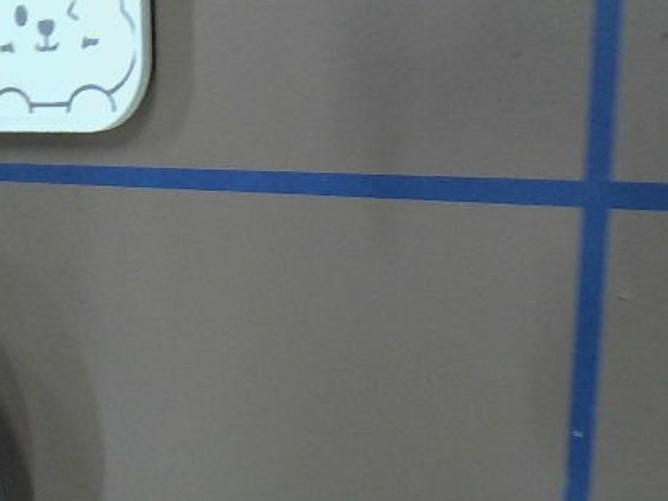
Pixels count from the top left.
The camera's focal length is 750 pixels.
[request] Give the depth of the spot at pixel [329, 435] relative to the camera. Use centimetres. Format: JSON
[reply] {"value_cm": 33.7}
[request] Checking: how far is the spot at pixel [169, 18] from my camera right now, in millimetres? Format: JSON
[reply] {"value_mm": 359}
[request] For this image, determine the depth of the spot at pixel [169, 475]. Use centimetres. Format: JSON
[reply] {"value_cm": 38.2}
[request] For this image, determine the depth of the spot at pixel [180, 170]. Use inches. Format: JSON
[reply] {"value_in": 14.3}
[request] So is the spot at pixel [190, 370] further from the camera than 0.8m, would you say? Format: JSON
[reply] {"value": false}
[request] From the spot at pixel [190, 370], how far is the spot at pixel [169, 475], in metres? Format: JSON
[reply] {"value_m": 0.059}
